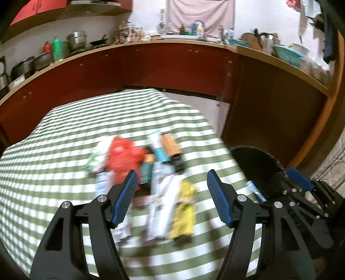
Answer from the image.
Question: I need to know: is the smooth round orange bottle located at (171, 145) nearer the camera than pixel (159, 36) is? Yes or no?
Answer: yes

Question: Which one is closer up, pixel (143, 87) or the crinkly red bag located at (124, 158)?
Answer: the crinkly red bag located at (124, 158)

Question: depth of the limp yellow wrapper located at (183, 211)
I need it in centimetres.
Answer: 13.7 cm

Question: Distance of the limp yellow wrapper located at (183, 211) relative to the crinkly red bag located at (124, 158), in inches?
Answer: 3.8 in

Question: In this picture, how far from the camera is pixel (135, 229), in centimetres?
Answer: 13.6 cm

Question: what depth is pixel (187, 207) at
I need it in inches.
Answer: 5.5 in

